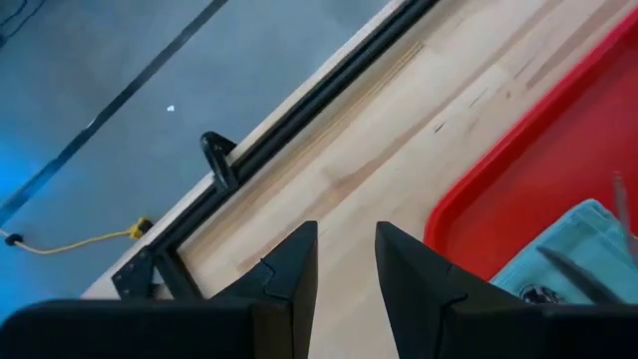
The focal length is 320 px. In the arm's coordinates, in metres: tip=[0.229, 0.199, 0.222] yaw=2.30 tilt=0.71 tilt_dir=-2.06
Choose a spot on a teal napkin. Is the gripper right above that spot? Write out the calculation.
Teal napkin: at (583, 235)
Spot straight below the gripper: (398, 269)
Offset right in the image ≈ 0.153 m
Offset up in the image ≈ 0.024 m
Image right, in the arm's axes = (cos(yaw), sin(yaw)) = (cos(2.30), sin(2.30)) = (-0.666, 0.746)
Image up, in the arm's axes = (-sin(yaw), cos(yaw)) = (-0.746, -0.666)
Move = offset right * image right + offset up * image up = 0.153 * (-0.666, 0.746) + 0.024 * (-0.746, -0.666) = (-0.120, 0.098) m
Target = tip + move = (0.229, 0.199) + (-0.120, 0.098) = (0.109, 0.297) m
Length of the move = sqrt((-0.120)^2 + 0.098^2) = 0.155 m
Lined up (within 0.02 m)? 0.155 >= 0.02, so no
